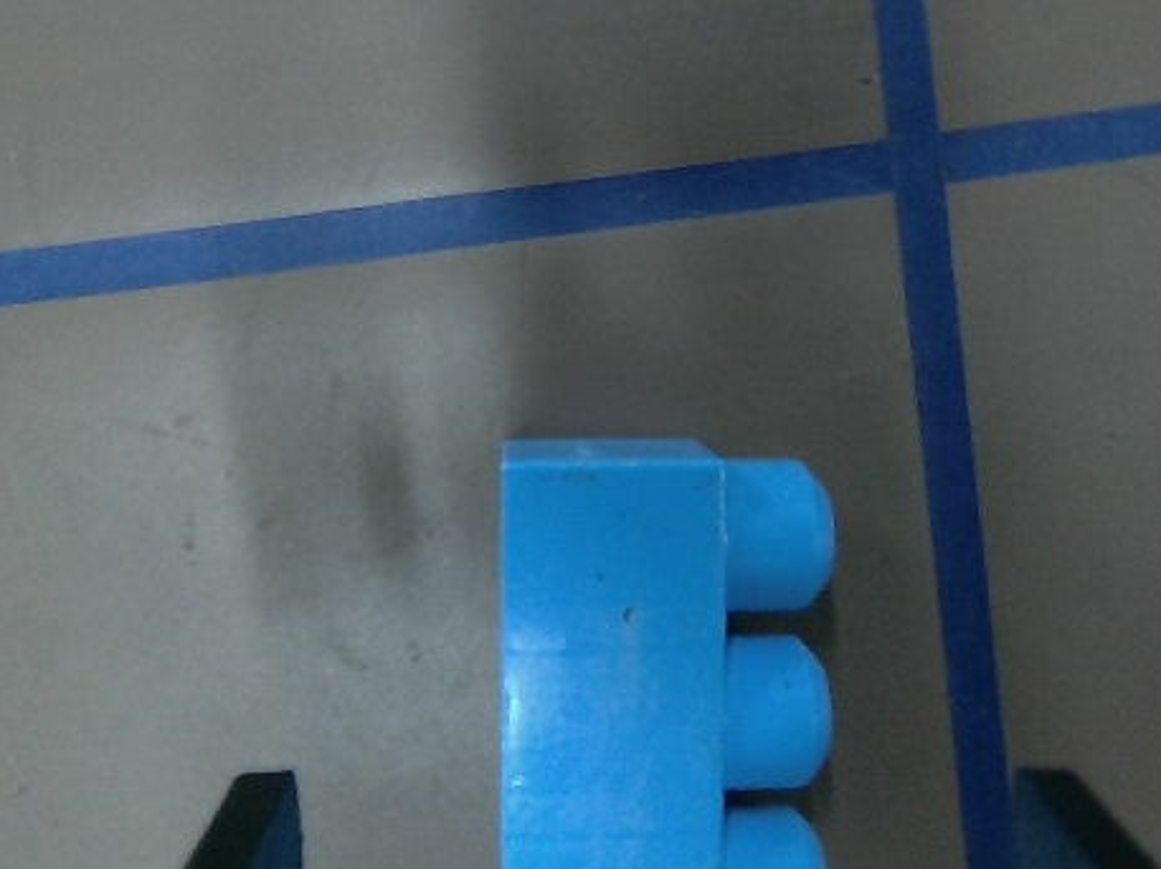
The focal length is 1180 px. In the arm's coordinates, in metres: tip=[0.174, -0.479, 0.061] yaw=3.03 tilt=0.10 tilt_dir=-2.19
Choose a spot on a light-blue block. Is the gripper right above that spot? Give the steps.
Light-blue block: at (642, 713)
Spot straight below the gripper: (637, 707)
Gap right in the picture: about 0.001 m
Gap up in the picture: about -0.001 m
Picture right, in the arm's axes = (cos(yaw), sin(yaw)) = (cos(3.03), sin(3.03)) = (-0.994, 0.111)
Picture up, in the arm's axes = (-sin(yaw), cos(yaw)) = (-0.111, -0.994)
Move = gap right * picture right + gap up * picture up = 0.001 * (-0.994, 0.111) + (-0.001) * (-0.111, -0.994) = (-0.001, 0.001) m
New position = tip + move = (0.174, -0.479) + (-0.001, 0.001) = (0.173, -0.478) m
Distance to move = sqrt((-0.001)^2 + 0.001^2) = 0.001 m
Lined up (within 0.02 m)? 0.001 < 0.02, so yes
